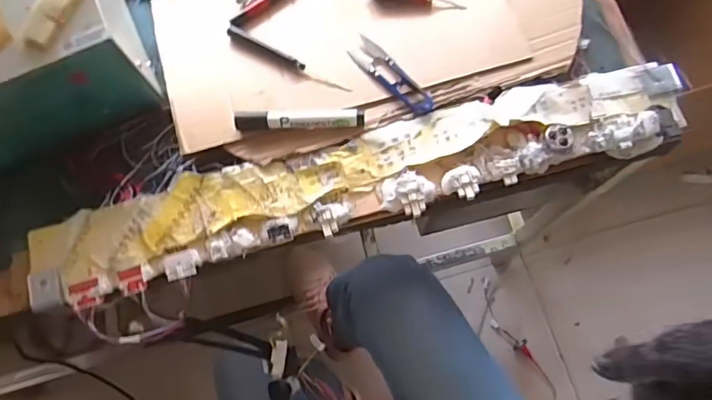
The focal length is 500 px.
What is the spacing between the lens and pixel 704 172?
134.2 cm

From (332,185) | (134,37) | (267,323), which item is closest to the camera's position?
(332,185)

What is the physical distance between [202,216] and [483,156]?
28.8 centimetres

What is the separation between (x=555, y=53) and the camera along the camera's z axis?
0.546m

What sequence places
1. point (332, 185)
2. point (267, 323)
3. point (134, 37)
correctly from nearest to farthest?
1. point (332, 185)
2. point (134, 37)
3. point (267, 323)

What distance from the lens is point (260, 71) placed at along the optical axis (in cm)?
54.6

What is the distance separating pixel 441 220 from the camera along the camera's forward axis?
0.673m

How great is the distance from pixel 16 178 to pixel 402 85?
0.402 metres

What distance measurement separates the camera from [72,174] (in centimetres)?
54.6

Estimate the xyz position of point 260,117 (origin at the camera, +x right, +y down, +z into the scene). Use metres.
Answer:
(-0.097, -0.084, 0.514)

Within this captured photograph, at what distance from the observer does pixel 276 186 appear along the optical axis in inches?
19.95

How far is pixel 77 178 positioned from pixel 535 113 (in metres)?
0.496

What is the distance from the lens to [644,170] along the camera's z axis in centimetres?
140.4

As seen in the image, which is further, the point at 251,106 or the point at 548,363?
the point at 548,363

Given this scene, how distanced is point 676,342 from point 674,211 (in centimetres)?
137.6

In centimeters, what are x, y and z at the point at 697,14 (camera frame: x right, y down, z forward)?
(76.7, -41.6, 113.1)

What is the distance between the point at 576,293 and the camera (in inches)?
50.70

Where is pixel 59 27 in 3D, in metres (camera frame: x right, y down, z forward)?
(-0.258, -0.150, 0.438)

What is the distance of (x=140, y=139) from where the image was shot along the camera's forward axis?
0.553m

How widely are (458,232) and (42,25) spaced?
36.07 inches

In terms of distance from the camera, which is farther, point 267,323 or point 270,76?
point 267,323

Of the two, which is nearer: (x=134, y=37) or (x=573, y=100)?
(x=573, y=100)

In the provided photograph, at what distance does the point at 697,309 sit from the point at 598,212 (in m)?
0.347
